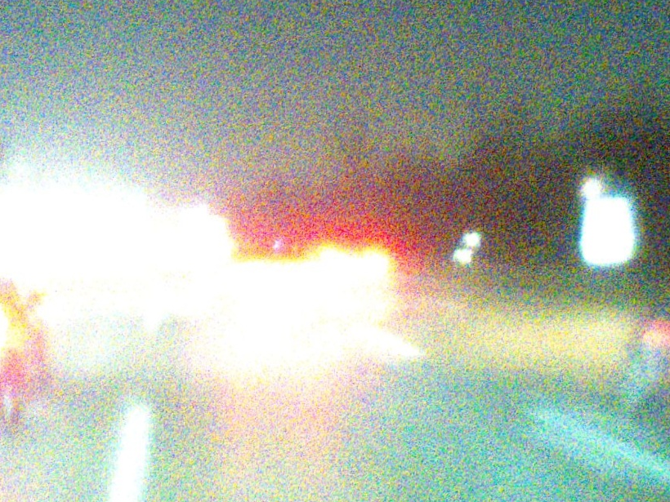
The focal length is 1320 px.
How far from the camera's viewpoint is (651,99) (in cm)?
4858

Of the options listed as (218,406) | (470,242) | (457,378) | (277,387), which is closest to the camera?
(218,406)

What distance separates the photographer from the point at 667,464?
9.58 m

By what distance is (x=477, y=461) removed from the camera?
31.3 feet

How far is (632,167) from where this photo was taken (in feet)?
160

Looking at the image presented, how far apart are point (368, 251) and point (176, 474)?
29.3m

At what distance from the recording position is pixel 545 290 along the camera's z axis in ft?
161

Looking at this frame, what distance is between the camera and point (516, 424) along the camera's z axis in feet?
37.4

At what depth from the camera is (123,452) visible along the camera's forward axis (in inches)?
381

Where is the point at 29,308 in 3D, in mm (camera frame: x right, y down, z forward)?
(-2040, 367, 8679)

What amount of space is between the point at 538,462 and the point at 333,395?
3968 millimetres

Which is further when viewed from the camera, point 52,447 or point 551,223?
point 551,223

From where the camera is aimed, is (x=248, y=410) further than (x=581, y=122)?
No

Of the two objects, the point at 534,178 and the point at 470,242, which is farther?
the point at 470,242

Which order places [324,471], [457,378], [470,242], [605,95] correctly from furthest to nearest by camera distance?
[470,242], [605,95], [457,378], [324,471]

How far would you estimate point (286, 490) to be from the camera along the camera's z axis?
27.0ft

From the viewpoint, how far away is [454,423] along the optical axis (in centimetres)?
1170

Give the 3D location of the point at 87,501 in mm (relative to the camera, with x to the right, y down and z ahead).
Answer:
(-1477, 1421, 7773)

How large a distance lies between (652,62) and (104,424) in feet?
132

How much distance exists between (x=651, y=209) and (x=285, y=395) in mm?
37474

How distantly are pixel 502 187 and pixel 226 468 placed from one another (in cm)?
4095

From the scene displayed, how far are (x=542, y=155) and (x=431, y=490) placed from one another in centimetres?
4169

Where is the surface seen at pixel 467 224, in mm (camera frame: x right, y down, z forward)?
(6860, -1294, 69230)
